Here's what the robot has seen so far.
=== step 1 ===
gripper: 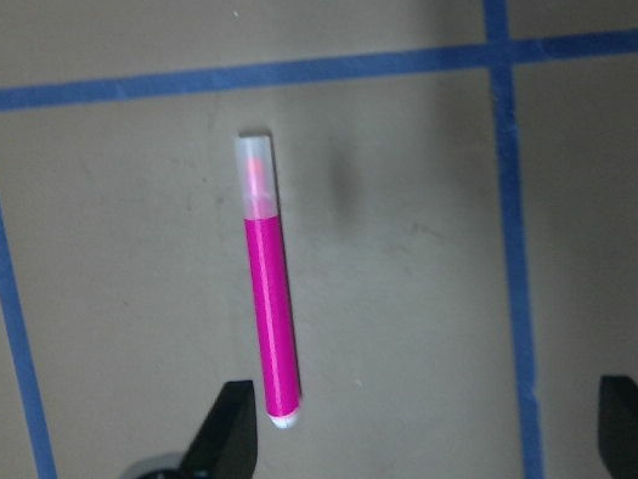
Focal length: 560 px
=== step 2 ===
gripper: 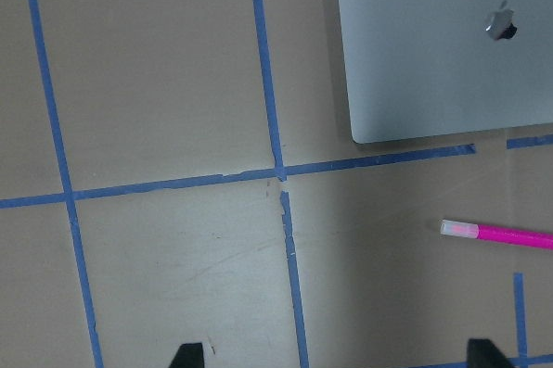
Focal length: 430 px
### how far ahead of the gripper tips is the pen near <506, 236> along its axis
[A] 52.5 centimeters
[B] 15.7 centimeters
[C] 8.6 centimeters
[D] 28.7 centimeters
[D]

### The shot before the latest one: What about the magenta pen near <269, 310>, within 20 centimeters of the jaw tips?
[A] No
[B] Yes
[B]

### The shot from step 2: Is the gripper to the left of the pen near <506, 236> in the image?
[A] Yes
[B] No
[A]

